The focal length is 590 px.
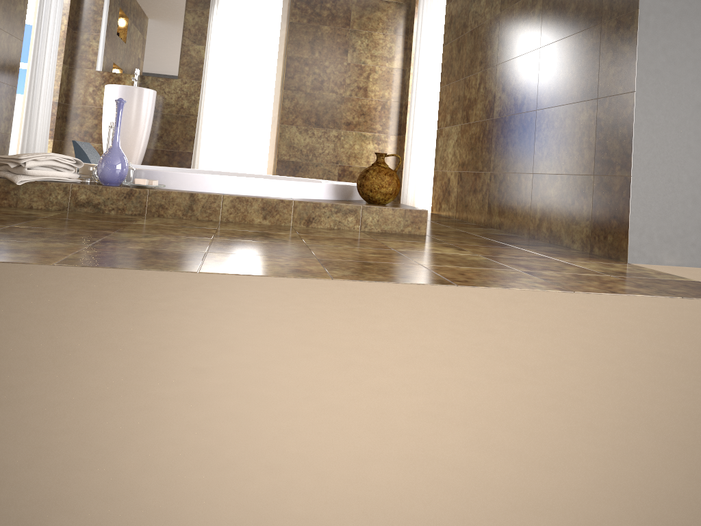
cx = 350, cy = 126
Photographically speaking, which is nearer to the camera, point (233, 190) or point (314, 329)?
point (314, 329)

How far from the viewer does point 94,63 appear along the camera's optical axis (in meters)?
5.76

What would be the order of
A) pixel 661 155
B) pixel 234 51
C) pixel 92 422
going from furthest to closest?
pixel 234 51 → pixel 661 155 → pixel 92 422

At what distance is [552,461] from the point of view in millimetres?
594

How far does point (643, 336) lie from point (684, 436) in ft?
1.70

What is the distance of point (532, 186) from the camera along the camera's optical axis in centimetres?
329

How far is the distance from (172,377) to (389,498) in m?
0.35

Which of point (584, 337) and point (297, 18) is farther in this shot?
point (297, 18)

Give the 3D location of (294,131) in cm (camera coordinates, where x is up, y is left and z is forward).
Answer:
(-4, 58, 605)

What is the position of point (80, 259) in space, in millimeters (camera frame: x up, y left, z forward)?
(-331, 673, 1474)

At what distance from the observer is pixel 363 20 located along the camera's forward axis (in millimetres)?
6254

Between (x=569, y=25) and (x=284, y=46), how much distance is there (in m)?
3.66

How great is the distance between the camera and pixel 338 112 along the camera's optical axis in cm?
614

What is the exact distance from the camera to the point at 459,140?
177 inches

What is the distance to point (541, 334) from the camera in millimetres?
1112

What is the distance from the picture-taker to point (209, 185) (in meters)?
2.88

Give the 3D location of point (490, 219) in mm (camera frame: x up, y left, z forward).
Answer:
(-595, -900, 3803)

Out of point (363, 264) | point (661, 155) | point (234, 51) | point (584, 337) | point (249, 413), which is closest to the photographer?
point (249, 413)

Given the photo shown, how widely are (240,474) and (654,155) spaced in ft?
7.89

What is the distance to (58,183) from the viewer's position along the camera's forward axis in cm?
265

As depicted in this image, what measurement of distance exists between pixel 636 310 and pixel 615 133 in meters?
1.33

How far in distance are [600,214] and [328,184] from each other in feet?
4.41
